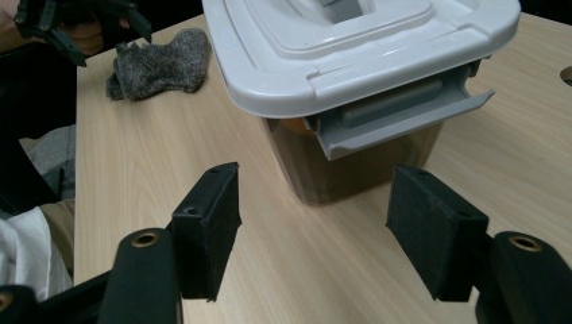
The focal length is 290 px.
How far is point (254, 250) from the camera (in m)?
0.235
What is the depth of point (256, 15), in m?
0.203
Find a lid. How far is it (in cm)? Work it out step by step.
Position in the image: (308, 57)
Opposite edges: (217, 59), (476, 59)
Size in pixels = 476 - 217 = 259 px
Actual size ≈ 13.9 cm
Distance = focal length × actual size / size in pixels = 290 × 13.9 / 259 = 15.6 cm
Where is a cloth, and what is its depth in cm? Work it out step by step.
Position in the image: (155, 69)
Opposite edges: (113, 71), (207, 58)
Size in pixels = √((207 - 113)² + (71 - 58)²) = 95 px
Actual size ≈ 13.2 cm
Distance = focal length × actual size / size in pixels = 290 × 13.2 / 95 = 40.3 cm
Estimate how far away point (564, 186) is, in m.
0.224
